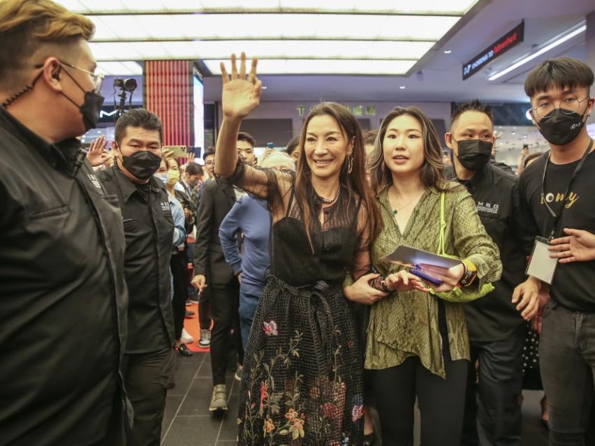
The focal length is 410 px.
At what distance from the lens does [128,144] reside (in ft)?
6.72

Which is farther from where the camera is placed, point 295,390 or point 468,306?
point 468,306

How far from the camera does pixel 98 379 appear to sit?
1.12 meters

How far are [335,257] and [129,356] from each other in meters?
1.07

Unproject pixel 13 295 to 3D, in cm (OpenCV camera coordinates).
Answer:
(-62, 16, 93)

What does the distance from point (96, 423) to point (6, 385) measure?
283mm

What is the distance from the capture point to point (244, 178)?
1.55m

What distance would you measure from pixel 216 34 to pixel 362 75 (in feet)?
13.1

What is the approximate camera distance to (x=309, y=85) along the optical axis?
11.8m

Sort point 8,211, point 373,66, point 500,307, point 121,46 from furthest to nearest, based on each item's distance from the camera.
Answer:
1. point 373,66
2. point 121,46
3. point 500,307
4. point 8,211

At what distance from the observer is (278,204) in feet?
5.42

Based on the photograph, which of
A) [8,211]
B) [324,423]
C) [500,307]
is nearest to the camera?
[8,211]

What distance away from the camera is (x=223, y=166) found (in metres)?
1.47

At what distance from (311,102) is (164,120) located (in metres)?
6.63

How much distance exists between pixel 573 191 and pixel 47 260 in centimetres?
188

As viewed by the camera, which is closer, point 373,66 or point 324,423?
point 324,423

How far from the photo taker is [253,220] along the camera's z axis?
2605 mm

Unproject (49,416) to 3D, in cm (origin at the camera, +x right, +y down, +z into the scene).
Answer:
(-59, 46, 100)

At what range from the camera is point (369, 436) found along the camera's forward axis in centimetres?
264

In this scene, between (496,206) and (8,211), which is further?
(496,206)

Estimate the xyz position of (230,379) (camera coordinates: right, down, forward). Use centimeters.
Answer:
(-57, 132, 351)

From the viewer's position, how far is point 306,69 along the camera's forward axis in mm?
9685

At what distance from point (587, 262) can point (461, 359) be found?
2.12ft
